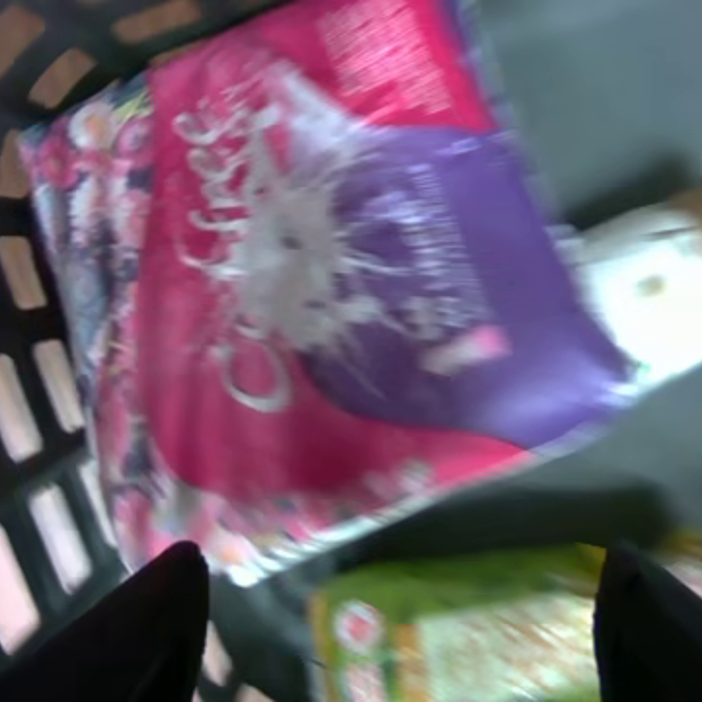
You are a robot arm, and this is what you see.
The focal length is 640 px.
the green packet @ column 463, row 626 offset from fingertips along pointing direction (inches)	2.3
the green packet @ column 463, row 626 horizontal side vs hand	right
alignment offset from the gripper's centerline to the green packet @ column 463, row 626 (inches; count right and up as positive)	(0.8, -3.2)
